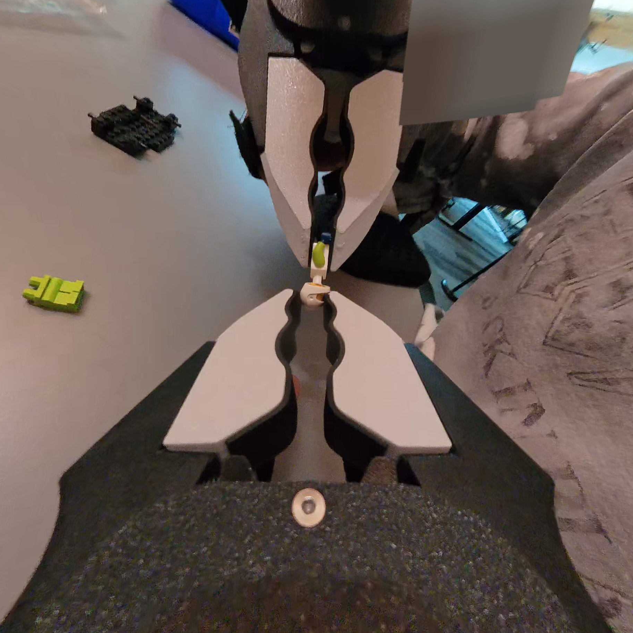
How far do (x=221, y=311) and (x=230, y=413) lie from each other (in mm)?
138

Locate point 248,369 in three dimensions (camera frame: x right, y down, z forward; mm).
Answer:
(-20, 16, 83)

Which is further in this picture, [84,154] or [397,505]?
[84,154]

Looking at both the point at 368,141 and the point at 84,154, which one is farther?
the point at 84,154

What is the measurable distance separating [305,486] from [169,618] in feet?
0.081

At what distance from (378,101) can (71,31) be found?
0.370m

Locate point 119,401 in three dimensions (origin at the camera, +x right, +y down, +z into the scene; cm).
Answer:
(-9.8, 4.2, 13.8)

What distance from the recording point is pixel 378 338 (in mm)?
97

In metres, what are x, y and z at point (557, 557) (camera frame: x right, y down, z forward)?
(0.041, 0.041, 0.048)

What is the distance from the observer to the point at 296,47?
0.129 meters

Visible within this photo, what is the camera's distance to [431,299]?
449mm

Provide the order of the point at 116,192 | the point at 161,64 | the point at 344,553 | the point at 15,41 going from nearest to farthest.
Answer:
the point at 344,553 < the point at 116,192 < the point at 15,41 < the point at 161,64

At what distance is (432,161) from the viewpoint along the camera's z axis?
0.324m

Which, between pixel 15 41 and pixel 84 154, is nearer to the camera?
pixel 84 154

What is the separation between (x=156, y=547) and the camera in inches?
1.72

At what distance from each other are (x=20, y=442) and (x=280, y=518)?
0.133m

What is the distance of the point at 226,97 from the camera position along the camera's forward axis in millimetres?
388

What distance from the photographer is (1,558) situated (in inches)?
3.78

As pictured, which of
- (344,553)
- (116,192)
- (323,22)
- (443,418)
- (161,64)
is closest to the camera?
(344,553)

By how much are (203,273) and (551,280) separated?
0.908 ft

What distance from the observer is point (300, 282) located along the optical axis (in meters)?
0.258

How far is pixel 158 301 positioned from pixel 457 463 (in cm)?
17.9

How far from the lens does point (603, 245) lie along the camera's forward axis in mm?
212
